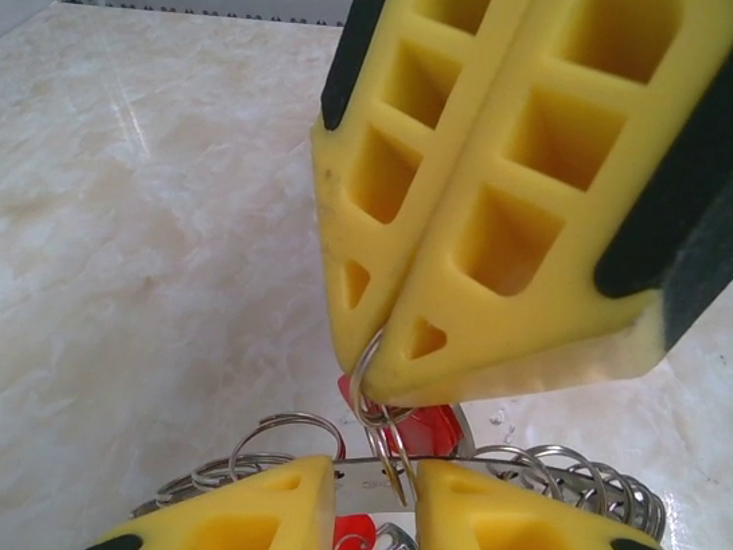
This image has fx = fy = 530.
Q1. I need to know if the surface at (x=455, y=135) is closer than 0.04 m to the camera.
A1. no

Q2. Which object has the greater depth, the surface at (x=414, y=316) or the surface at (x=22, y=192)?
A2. the surface at (x=22, y=192)

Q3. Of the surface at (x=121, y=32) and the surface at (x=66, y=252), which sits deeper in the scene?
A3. the surface at (x=121, y=32)

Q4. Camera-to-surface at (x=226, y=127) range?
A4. 0.441 m

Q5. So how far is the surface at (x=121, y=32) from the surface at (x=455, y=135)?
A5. 0.632 m

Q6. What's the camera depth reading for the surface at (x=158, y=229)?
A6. 0.356 m

